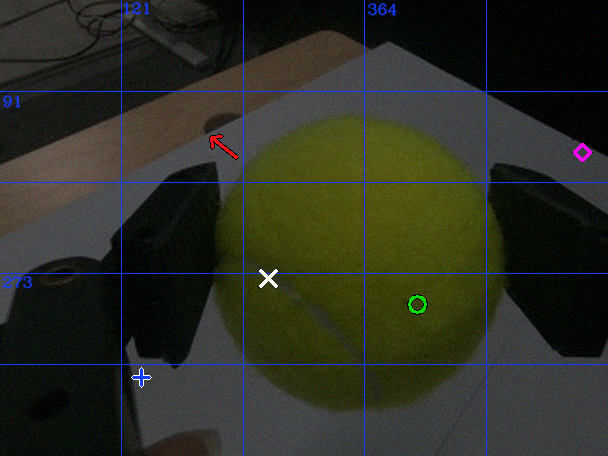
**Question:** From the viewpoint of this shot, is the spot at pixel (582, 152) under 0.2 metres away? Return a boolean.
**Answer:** false

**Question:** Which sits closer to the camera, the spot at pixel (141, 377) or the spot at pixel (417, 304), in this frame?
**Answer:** the spot at pixel (417, 304)

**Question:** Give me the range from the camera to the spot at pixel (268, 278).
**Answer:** 0.089 metres

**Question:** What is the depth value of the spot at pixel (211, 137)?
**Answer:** 0.383 metres

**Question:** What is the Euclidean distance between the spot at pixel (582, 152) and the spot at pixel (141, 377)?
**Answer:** 0.456 metres

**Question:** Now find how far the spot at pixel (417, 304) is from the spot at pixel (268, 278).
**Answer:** 0.031 metres

